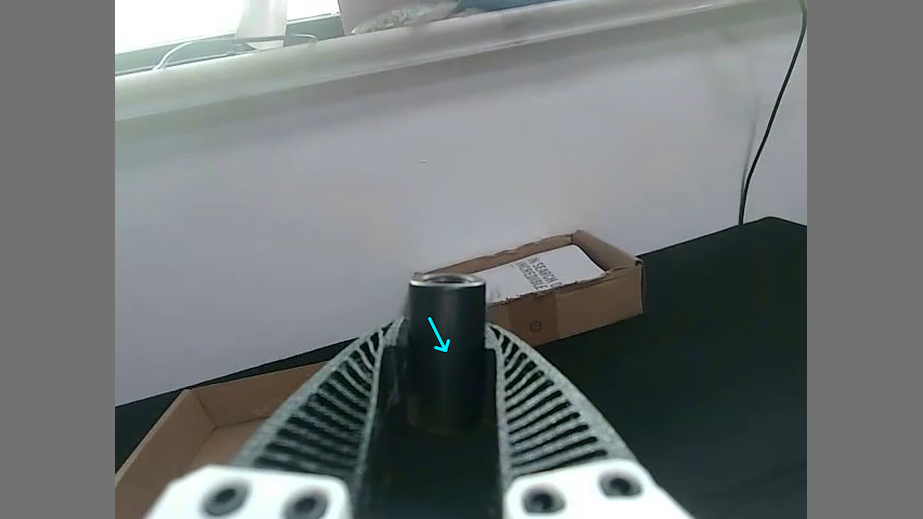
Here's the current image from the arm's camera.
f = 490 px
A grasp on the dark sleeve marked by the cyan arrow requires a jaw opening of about 20 millimeters.
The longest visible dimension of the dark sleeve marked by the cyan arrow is 41 millimeters.
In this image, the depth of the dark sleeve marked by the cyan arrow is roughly 123 millimeters.
